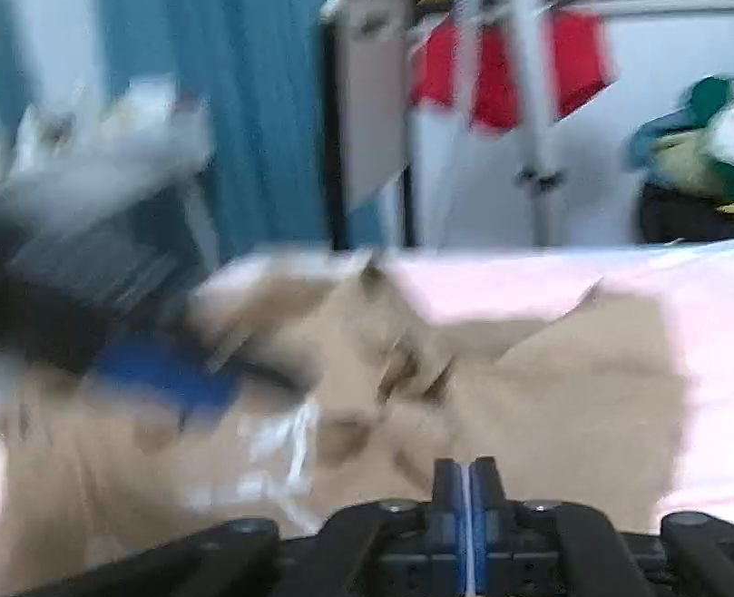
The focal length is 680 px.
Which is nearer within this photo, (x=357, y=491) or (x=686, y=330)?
(x=357, y=491)

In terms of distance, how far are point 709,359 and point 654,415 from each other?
0.08 meters

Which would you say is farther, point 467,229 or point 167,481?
point 467,229

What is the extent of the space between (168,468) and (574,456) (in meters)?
0.23

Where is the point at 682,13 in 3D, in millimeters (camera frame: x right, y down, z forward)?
(762, -725, 1441)

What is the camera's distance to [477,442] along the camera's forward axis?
32.8cm

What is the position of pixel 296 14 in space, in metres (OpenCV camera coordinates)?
(-0.211, -0.782, 1.744)

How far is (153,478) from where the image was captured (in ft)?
1.20

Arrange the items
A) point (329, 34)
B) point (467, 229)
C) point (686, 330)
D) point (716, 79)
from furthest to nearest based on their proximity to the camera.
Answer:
1. point (467, 229)
2. point (716, 79)
3. point (329, 34)
4. point (686, 330)

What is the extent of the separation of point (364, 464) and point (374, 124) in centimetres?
89.7

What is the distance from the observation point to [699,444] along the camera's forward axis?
313 millimetres

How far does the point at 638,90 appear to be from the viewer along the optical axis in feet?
5.09

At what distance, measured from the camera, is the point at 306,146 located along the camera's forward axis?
187.6 cm

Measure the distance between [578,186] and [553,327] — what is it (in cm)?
140.6

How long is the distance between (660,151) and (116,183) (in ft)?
4.23

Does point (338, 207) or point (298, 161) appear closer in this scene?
point (338, 207)

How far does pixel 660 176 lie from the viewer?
129.0cm

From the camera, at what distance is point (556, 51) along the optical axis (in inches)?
50.90

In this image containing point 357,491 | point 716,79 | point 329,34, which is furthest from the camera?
point 716,79

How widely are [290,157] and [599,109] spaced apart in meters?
0.86

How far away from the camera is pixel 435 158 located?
1.72 metres

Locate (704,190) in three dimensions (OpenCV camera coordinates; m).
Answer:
(0.644, -0.217, 1.175)

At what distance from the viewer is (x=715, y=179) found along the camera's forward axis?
111.9 centimetres
